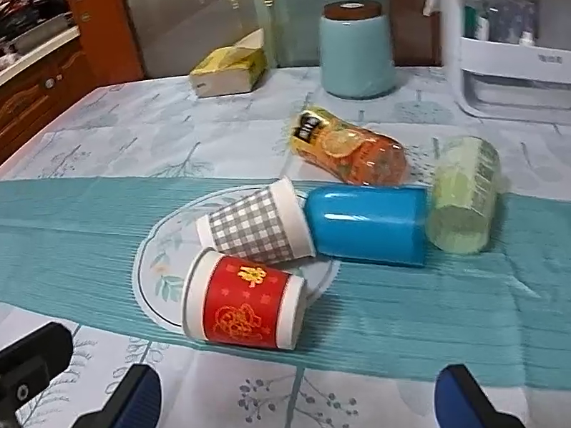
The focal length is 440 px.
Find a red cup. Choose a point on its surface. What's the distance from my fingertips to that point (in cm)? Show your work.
Where the fingertips would meet: at (301, 372), depth ~ 12.9 cm
Red cup: at (245, 302), depth ~ 29.1 cm
Ahead = object depth - fingertip depth = 29.1 - 12.9 = 16.2 cm
Right of the fingertips ~ -3.6 cm
Down from the fingertips ~ -0.3 cm
Distance = sqrt(ahead**2 + right**2 + down**2) = sqrt(16.2**2 + (-3.6)**2 + (-0.3)**2) = 16.6 cm
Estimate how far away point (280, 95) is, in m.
0.660
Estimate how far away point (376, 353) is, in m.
0.309
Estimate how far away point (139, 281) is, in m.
0.395
